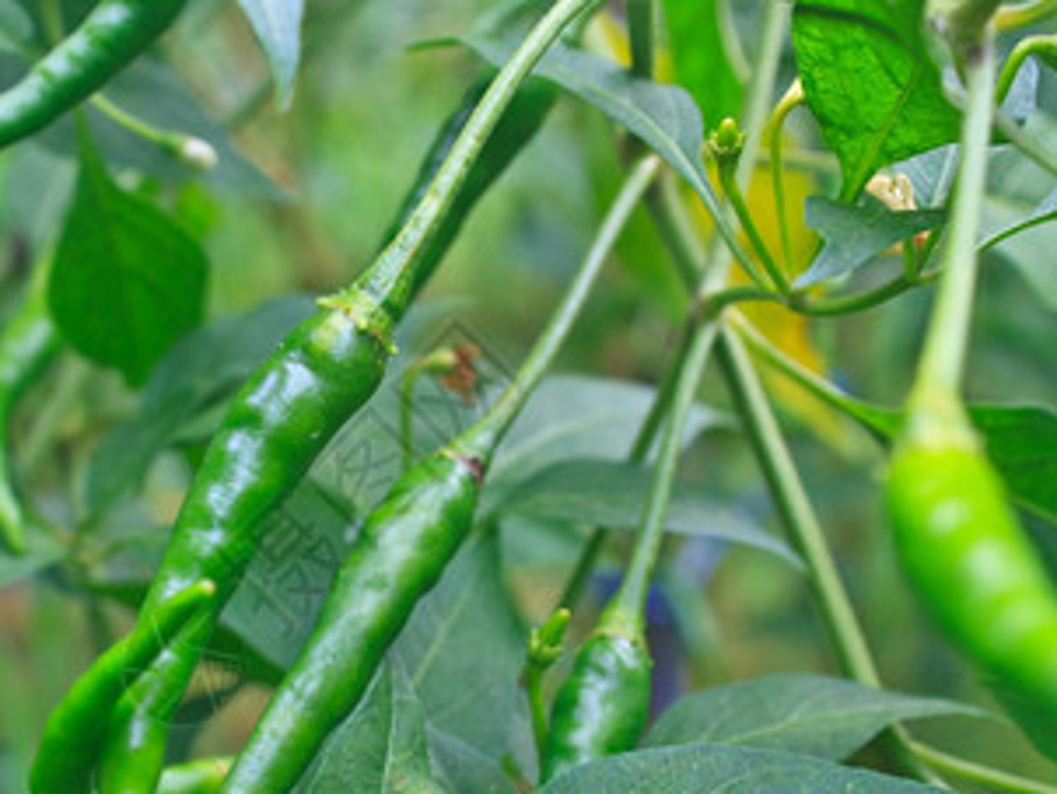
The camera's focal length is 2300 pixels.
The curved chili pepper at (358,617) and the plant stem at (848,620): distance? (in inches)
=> Roughly 3.7 inches.
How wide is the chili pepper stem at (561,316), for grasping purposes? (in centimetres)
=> Looks like 0.3 centimetres.
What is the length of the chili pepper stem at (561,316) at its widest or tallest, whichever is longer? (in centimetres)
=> It comes to about 4.1 centimetres.
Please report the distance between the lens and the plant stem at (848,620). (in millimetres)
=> The plant stem at (848,620) sits about 322 millimetres away.
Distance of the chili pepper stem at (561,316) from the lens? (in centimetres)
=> The camera is 28.6 centimetres from the chili pepper stem at (561,316).
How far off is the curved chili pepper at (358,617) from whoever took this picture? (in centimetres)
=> Roughly 25.8 centimetres.
